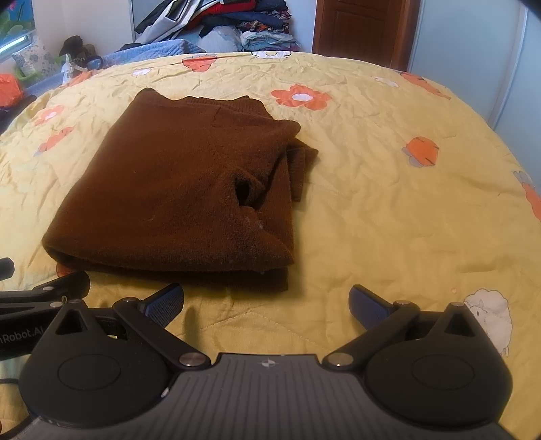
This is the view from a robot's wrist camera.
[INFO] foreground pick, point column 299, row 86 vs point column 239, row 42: Point column 299, row 86.
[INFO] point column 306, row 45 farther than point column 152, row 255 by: 71 inches.
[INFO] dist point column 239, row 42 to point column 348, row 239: 80 inches.
